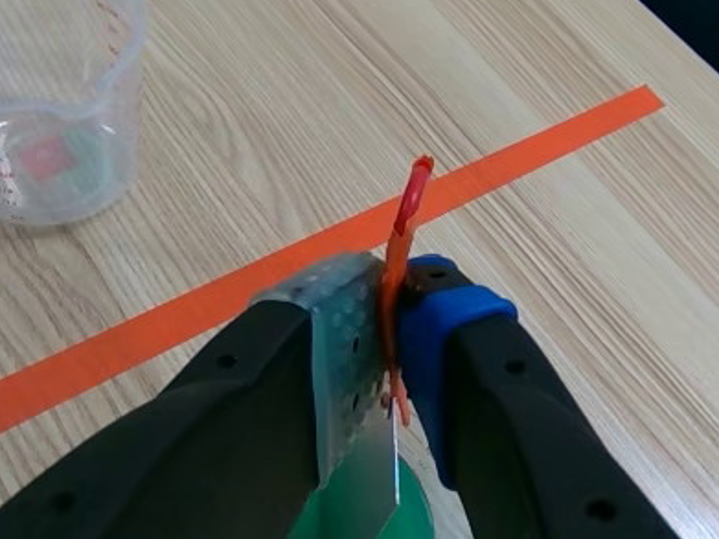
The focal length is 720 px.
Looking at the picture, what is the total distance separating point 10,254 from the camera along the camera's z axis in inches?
12.27

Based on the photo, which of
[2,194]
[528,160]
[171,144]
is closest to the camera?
[2,194]

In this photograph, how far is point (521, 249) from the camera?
1.149 ft

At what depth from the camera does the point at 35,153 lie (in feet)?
0.901

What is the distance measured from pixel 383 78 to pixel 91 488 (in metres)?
0.353

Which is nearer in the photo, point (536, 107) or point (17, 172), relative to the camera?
point (17, 172)

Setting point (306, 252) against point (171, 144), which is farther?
point (171, 144)

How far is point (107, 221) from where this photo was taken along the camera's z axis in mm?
326

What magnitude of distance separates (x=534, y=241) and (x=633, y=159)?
9.4 cm

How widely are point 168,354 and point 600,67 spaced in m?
0.307

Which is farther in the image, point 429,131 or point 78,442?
point 429,131

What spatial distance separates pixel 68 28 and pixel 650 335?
29.3 cm

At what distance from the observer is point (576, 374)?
0.317 m

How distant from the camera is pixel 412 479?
256 millimetres

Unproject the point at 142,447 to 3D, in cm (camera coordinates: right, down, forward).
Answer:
(-2.2, 1.8, 7.6)

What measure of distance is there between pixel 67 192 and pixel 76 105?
2.39 inches

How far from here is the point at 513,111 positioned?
1.313ft

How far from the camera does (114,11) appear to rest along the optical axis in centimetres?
29.7

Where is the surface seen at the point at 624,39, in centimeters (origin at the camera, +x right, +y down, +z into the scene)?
(17.3, -15.1, 45.2)

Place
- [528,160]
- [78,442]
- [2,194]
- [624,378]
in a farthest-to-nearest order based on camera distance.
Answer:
[528,160] → [624,378] → [2,194] → [78,442]

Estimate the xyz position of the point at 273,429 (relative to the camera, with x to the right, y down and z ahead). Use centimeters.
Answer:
(-1.1, 2.1, 9.5)

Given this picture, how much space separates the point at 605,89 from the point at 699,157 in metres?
0.070

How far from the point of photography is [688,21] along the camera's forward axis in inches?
19.12
